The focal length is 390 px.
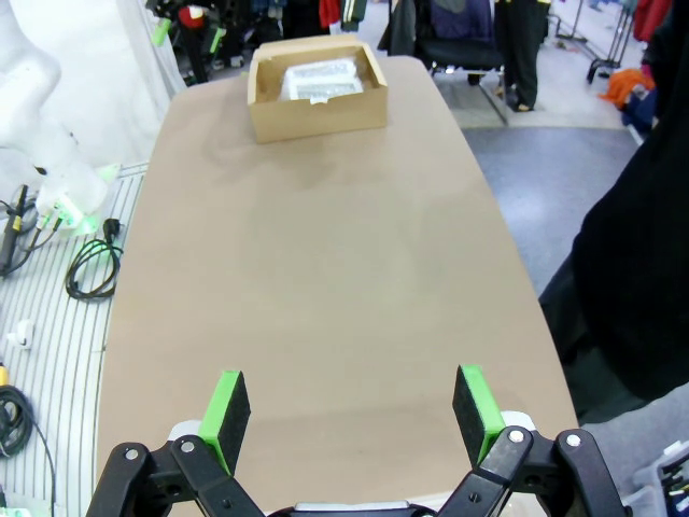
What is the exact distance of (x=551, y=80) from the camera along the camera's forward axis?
8.067 ft

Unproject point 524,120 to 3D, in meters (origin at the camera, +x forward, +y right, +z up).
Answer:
(2.147, 1.111, 0.908)

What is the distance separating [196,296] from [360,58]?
0.566m

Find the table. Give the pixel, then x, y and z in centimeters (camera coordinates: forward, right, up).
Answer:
(312, 248), at (54.8, -4.6, 2.6)

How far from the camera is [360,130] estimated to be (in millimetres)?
685

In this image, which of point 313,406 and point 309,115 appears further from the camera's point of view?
point 309,115

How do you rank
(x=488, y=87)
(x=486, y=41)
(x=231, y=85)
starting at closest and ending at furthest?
(x=231, y=85) → (x=486, y=41) → (x=488, y=87)

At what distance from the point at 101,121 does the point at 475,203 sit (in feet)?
6.335

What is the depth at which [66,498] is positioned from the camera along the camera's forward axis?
46.0 centimetres

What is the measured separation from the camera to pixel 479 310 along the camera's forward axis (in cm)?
47.9

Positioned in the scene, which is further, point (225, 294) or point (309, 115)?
point (309, 115)

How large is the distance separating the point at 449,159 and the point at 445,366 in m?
0.358

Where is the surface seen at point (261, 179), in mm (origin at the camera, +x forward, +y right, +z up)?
(631, -140, 145)

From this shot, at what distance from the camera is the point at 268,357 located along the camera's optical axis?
462mm

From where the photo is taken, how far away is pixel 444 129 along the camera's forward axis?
68.1 centimetres

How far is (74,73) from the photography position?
4.545 feet

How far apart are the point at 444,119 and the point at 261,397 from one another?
0.584m

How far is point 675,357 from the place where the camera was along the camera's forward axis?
391 mm
